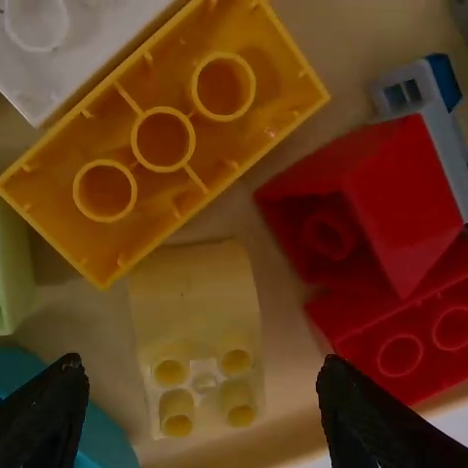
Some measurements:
With the least rotation, the arm should get the orange block seen at (163, 139) off the edge of the image. Should the camera yaw right or left? right
If this photo were rotated 90 degrees clockwise, would the orange block seen at (163, 139) end up nearer the top or bottom? top
